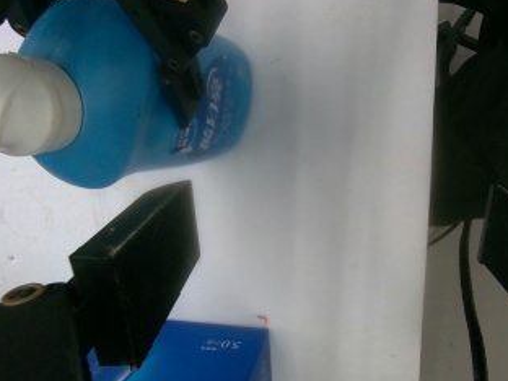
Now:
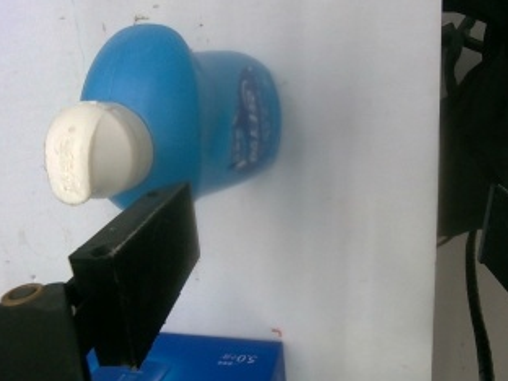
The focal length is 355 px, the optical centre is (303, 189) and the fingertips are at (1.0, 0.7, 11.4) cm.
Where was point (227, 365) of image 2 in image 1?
[210, 350]
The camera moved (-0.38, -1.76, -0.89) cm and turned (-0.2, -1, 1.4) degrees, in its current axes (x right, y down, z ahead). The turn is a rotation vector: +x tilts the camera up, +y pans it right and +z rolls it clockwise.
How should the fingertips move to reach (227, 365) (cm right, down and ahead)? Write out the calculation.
In image 1: (210, 350)
Lens distortion: small
With the camera's turn undone = (210, 350) rotated by (0.2, 1, -1.4) degrees = (221, 350)
Parallax in y = 350 - 365 = -15 px
Pixels from centre = 350 - 189 = 161 px
Depth = (focal length × move down - pixels from centre × move ahead) / parallax = (355 × (-1.76) - 161 × (-0.89)) / (-15) = (-624.8 - (-143.29)) / (-15) = -481.51 / (-15) = 32.1 cm
Right of the camera ≈ -6.9 cm
Down from the camera ≈ 16.1 cm
Offset = (right, down, depth) - fingertips = (-6.9, 16.1, 32.1) - (1.0, 0.7, 11.4) = (-7.9, 15.4, 20.7) cm
Would the fingertips close on that exact spot? no
